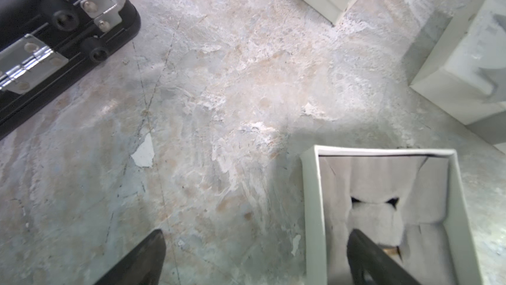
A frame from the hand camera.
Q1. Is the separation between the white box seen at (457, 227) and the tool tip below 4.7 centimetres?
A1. no

